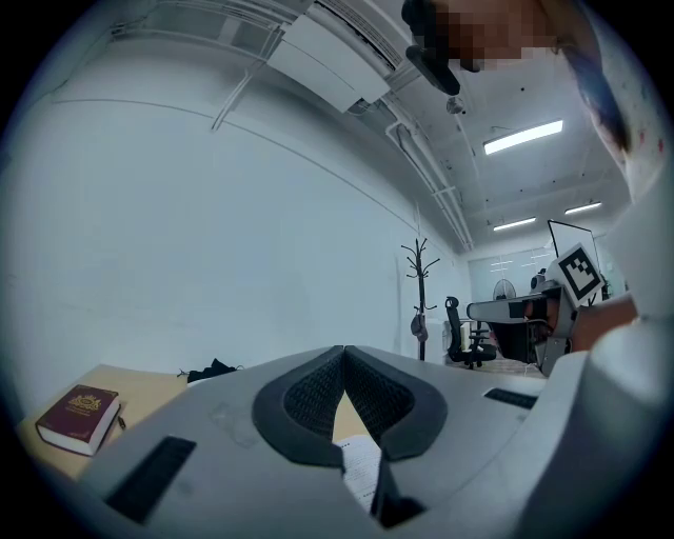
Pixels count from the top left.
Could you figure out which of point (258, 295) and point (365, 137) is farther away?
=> point (365, 137)
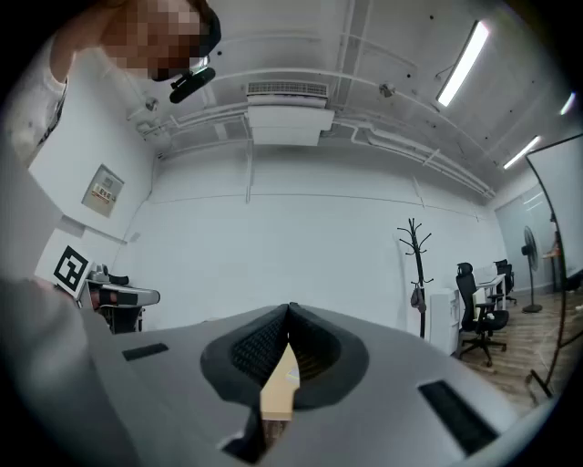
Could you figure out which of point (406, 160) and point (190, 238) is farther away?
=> point (406, 160)
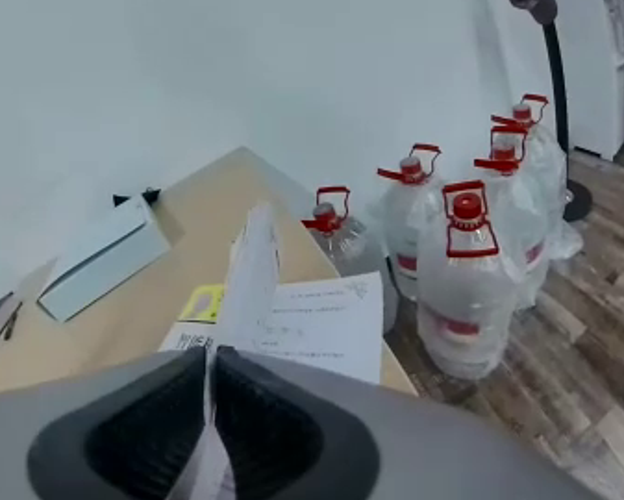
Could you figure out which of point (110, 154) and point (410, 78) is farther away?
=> point (410, 78)
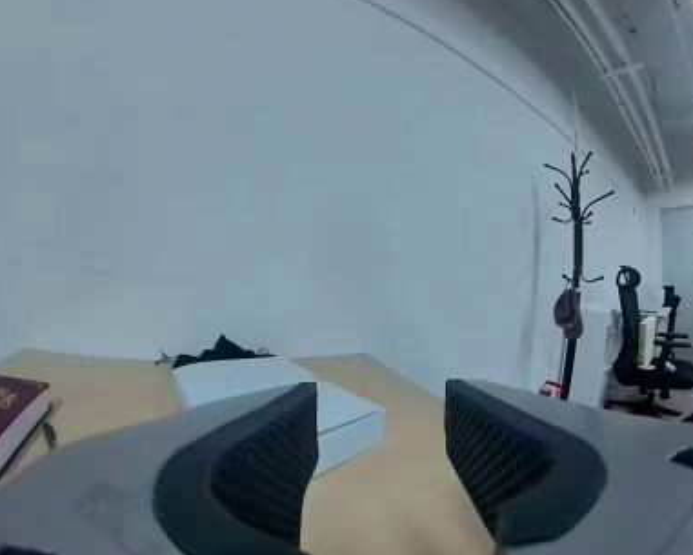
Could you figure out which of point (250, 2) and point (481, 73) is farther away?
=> point (481, 73)
